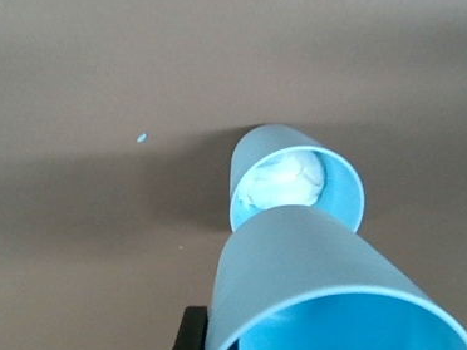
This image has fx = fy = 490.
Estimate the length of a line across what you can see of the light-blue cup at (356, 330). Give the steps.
Real size ≈ 6.5 cm
Endpoints: (207, 335), (462, 328)
Size in pixels = sqrt((462 - 207)^2 + (335 - 328)^2) = 255 px
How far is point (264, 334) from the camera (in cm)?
19.8
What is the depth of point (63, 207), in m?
0.342
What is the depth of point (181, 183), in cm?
34.7
